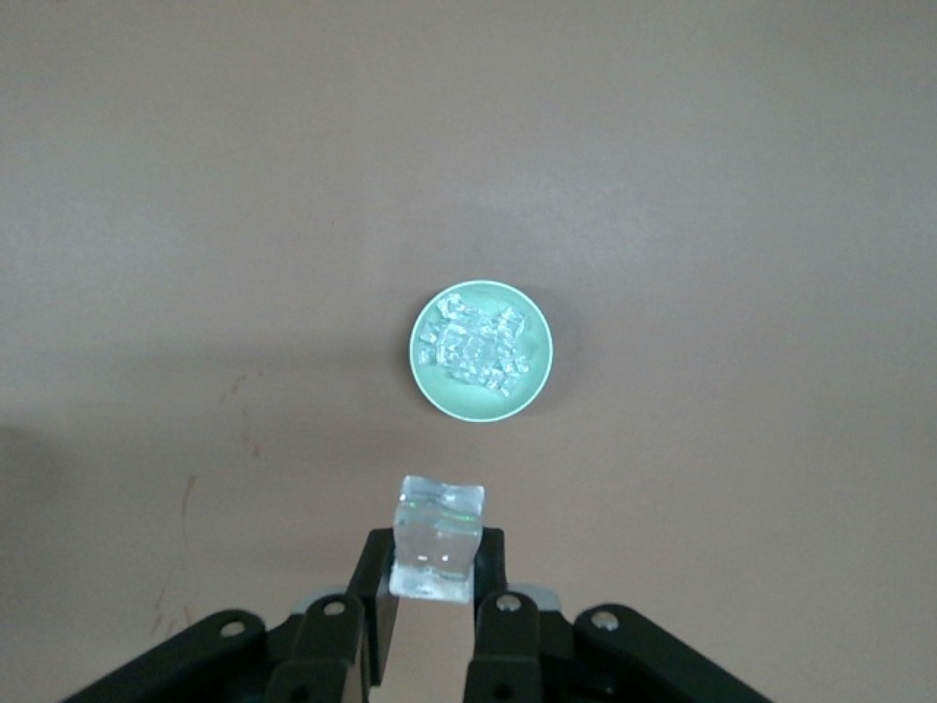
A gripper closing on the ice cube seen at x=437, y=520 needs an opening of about 2.2 centimetres.
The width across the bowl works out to 13.7 centimetres.
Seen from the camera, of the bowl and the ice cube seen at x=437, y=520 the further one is the bowl.
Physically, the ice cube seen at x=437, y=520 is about 3.1 centimetres in length.
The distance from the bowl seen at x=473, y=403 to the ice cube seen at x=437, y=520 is 41.9 centimetres.
